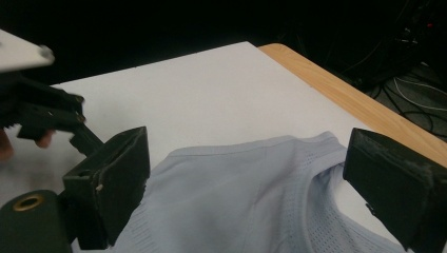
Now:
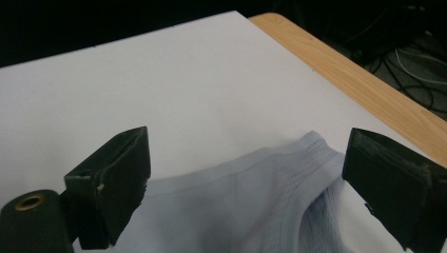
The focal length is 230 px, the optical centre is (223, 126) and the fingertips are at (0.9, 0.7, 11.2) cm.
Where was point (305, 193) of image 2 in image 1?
[316, 166]
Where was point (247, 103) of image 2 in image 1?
[258, 110]
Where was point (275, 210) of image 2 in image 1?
[292, 175]
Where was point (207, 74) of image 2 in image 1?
[225, 88]
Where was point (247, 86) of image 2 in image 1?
[258, 97]
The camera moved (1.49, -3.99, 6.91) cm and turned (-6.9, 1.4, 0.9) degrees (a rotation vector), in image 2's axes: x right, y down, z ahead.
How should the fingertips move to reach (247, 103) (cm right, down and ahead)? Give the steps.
Same point in image 1: (258, 110)
Lens distortion: small
With the camera's turn undone = (258, 110) rotated by (6.9, -1.4, -0.9) degrees = (252, 81)
Parallax in y = 81 - 103 = -22 px
Pixels from centre = 81 - 126 = -45 px
Depth = (focal length · move down - pixels from centre · move ahead) / parallax = (230 · (-3.99) - (-45) · 6.91) / (-22) = (-917.7 - (-310.95)) / (-22) = -606.75 / (-22) = 27.6 cm
Right of the camera = (x - centre x) · depth / focal length = (247 - 223) · 27.6 / 230 = 2.9 cm
Down from the camera = (y - centre y) · depth / focal length = (103 - 126) · 27.6 / 230 = -2.8 cm
Offset = (right, down, depth) - fingertips = (2.9, -2.8, 27.6) - (0.9, 0.7, 11.2) = (2.0, -3.5, 16.4) cm
Would the fingertips close on that exact spot? no
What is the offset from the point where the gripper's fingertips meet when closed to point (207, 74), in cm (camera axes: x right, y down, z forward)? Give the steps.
Same point in image 1: (225, 88)
Lens distortion: small
With the camera's turn undone = (225, 88) rotated by (6.9, -1.4, -0.9) degrees = (219, 59)
Parallax in y = 59 - 74 = -15 px
Pixels from centre = 59 - 126 = -67 px
Depth = (focal length · move down - pixels from centre · move ahead) / parallax = (230 · (-3.99) - (-67) · 6.91) / (-15) = (-917.7 - (-462.97)) / (-15) = -454.73 / (-15) = 30.3 cm
Right of the camera = (x - centre x) · depth / focal length = (207 - 223) · 30.3 / 230 = -2.1 cm
Down from the camera = (y - centre y) · depth / focal length = (74 - 126) · 30.3 / 230 = -6.9 cm
Offset = (right, down, depth) - fingertips = (-2.1, -6.9, 30.3) - (0.9, 0.7, 11.2) = (-3.0, -7.6, 19.1) cm
Would the fingertips close on that exact spot? no
